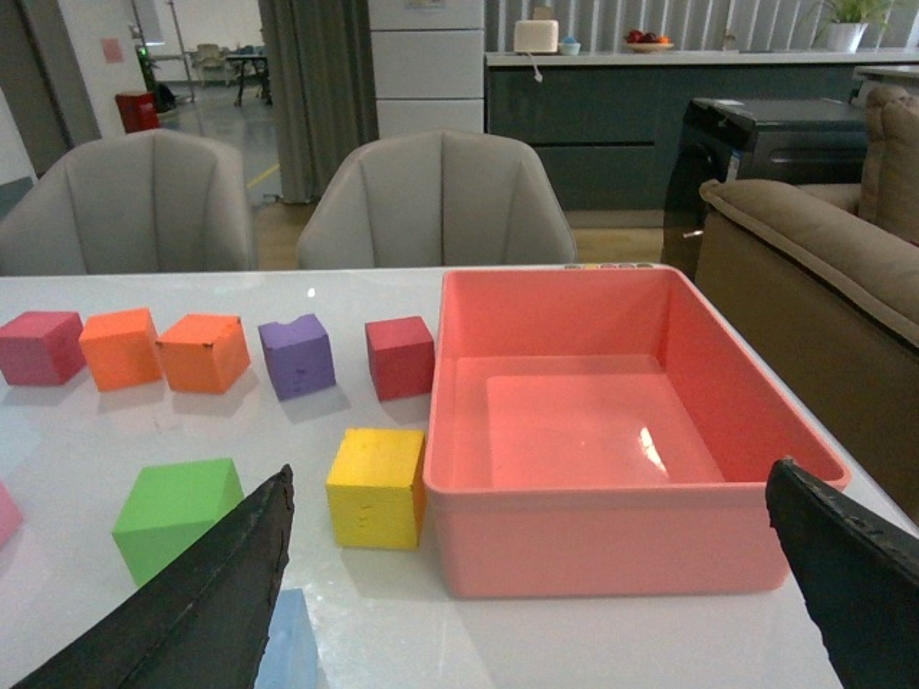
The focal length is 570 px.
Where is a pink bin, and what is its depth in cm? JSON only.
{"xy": [608, 434], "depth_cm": 52.2}
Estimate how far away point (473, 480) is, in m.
0.474
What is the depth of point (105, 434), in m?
0.535
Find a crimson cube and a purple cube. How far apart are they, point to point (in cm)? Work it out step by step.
Crimson cube: at (399, 343), depth ≈ 54.8 cm
Purple cube: at (297, 350), depth ≈ 55.6 cm
Gap in the image plane ≈ 10.0 cm
Depth gap = 55.6 - 54.8 = 0.8 cm
Straight-line distance = sqrt(gap in the image plane^2 + depth gap^2) = sqrt(10.0^2 + 0.8^2) = 10.0 cm
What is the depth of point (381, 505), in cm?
38.7
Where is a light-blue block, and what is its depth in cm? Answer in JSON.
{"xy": [289, 666], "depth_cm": 27.4}
